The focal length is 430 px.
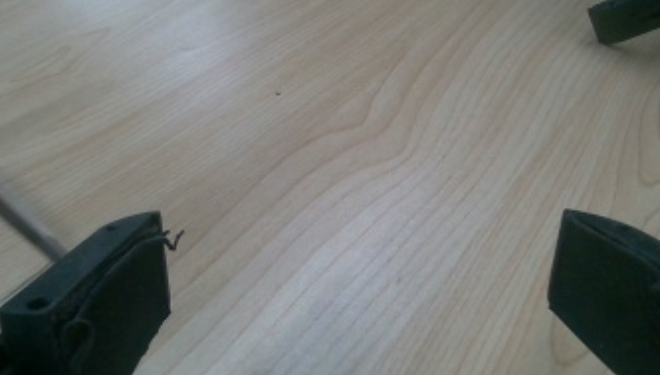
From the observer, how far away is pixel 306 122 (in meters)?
0.21

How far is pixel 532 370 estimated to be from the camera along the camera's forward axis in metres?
0.14

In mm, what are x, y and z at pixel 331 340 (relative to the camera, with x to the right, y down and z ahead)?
(1, 53, 149)

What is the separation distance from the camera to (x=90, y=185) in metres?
0.18

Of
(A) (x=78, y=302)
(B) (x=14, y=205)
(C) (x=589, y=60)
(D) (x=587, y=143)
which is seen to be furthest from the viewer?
(C) (x=589, y=60)

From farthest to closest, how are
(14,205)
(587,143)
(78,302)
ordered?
(587,143) > (14,205) > (78,302)

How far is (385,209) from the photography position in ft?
0.59

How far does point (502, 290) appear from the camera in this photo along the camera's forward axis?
0.16 metres

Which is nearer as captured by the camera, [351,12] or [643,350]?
[643,350]

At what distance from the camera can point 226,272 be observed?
6.35 inches

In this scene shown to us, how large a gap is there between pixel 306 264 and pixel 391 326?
39 mm

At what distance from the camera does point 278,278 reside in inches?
6.34

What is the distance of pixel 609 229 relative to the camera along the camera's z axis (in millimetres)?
83

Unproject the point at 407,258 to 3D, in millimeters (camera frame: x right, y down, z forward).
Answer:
(30, 28, 168)

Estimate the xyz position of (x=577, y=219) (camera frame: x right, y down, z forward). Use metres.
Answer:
(0.050, 0.006, 0.088)

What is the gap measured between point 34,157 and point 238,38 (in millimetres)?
123

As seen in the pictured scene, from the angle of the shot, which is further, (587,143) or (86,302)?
(587,143)

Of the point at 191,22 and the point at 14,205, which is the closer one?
the point at 14,205

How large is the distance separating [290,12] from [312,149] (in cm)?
11.1

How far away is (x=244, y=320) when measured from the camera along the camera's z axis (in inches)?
5.95

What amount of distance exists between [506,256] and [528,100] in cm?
9.5

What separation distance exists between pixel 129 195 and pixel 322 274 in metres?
0.09

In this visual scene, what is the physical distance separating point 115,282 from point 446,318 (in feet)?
0.39
